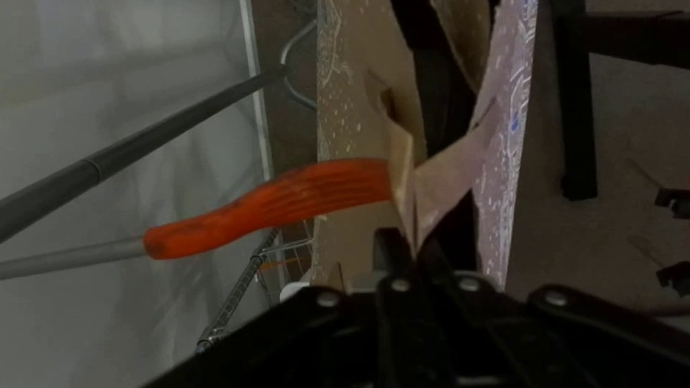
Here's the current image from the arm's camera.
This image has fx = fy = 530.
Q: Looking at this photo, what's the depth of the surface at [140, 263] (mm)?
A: approx. 856 millimetres
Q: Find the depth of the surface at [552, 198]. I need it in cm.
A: approx. 169.2 centimetres
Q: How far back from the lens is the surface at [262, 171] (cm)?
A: approx. 166.7 centimetres
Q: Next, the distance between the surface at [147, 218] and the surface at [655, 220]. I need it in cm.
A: approx. 151.1 centimetres
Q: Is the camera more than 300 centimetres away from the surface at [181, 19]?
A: nope
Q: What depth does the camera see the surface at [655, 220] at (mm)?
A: approx. 1673 millimetres
